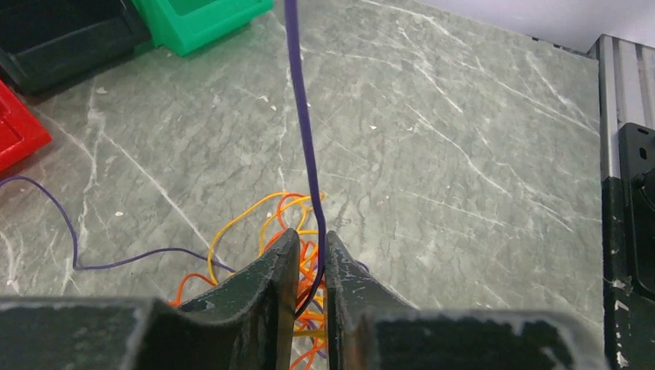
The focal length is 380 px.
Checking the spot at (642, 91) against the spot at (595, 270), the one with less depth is the spot at (595, 270).
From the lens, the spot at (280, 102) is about 36.3 centimeters away.
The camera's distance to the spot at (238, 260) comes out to 26.1 centimeters.
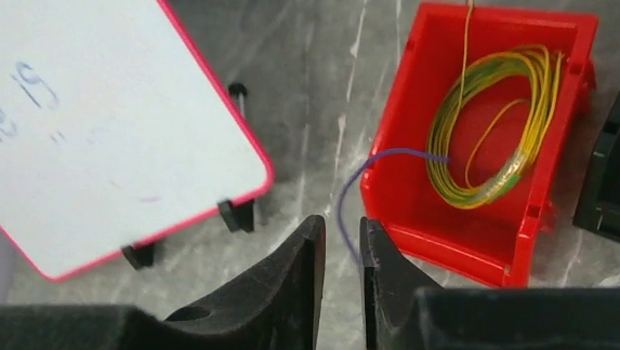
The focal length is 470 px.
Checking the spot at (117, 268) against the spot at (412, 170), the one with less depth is the spot at (412, 170).
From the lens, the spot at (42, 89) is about 47.1 centimeters away.
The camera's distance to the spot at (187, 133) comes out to 42.4 centimeters.
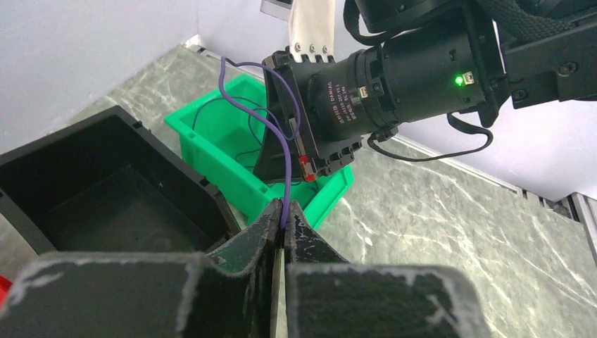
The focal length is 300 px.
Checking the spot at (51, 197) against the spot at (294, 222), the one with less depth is the spot at (294, 222).
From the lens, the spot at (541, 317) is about 34.6 centimeters away.
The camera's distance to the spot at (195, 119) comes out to 31.5 centimeters.
